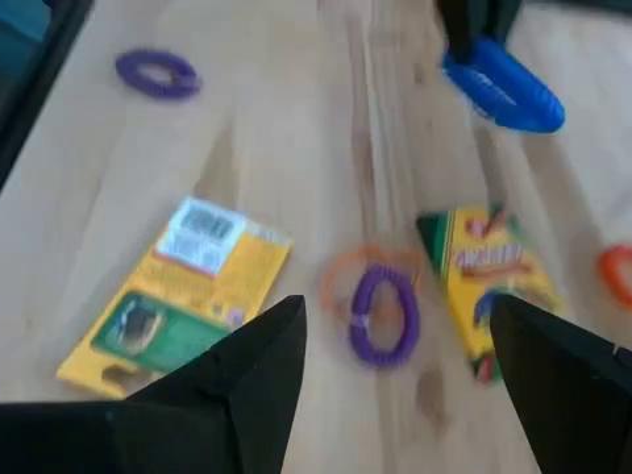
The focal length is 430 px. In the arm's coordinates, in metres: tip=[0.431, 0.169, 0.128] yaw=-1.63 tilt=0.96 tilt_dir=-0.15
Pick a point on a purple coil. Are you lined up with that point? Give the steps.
Purple coil: at (377, 357)
Spot straight below the gripper: (351, 413)
Error right in the image ≈ 0.012 m
Error up in the image ≈ 0.028 m
Image right, in the arm's axes = (cos(yaw), sin(yaw)) = (cos(-1.63), sin(-1.63)) = (-0.059, -0.998)
Image up, in the arm's axes = (-sin(yaw), cos(yaw)) = (0.998, -0.059)
Move = error right * image right + error up * image up = 0.012 * (-0.059, -0.998) + 0.028 * (0.998, -0.059) = (0.027, -0.014) m
Goal = tip + move = (0.431, 0.169) + (0.027, -0.014) = (0.458, 0.155) m
Length of the move = sqrt(0.027^2 + (-0.014)^2) = 0.030 m
Lined up (within 0.02 m)? 0.030 >= 0.02, so no
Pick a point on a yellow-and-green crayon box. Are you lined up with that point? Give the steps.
Yellow-and-green crayon box: at (485, 262)
Spot straight below the gripper: (351, 413)
Error right in the image ≈ 0.084 m
Error up in the image ≈ 0.093 m
Image right, in the arm's axes = (cos(yaw), sin(yaw)) = (cos(-1.63), sin(-1.63)) = (-0.059, -0.998)
Image up, in the arm's axes = (-sin(yaw), cos(yaw)) = (0.998, -0.059)
Move = error right * image right + error up * image up = 0.084 * (-0.059, -0.998) + 0.093 * (0.998, -0.059) = (0.088, -0.089) m
Goal = tip + move = (0.431, 0.169) + (0.088, -0.089) = (0.519, 0.080) m
Length of the move = sqrt(0.088^2 + (-0.089)^2) = 0.125 m
Lined up (within 0.02 m)? 0.125 >= 0.02, so no
